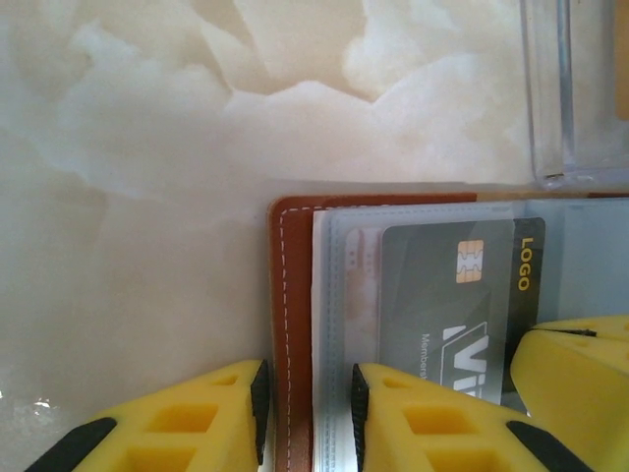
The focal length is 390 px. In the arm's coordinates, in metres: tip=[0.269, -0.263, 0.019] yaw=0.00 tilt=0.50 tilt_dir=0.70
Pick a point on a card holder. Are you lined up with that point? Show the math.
Card holder: at (293, 325)
Going straight down, the gripper lands at: (311, 380)
Offset right in the picture ≈ -0.005 m
Offset up in the picture ≈ 0.014 m
Picture right, in the arm's axes = (cos(yaw), sin(yaw)) = (cos(0.00), sin(0.00)) = (1.000, 0.000)
Picture up, in the arm's axes = (-sin(yaw), cos(yaw)) = (0.000, 1.000)
Move = offset right * picture right + offset up * picture up = -0.005 * (1.000, 0.000) + 0.014 * (0.000, 1.000) = (-0.005, 0.014) m
Goal = tip + move = (0.269, -0.263) + (-0.005, 0.014) = (0.264, -0.249) m
Distance to move = sqrt((-0.005)^2 + 0.014^2) = 0.015 m
Lined up (within 0.02 m)? 0.015 < 0.02, so yes
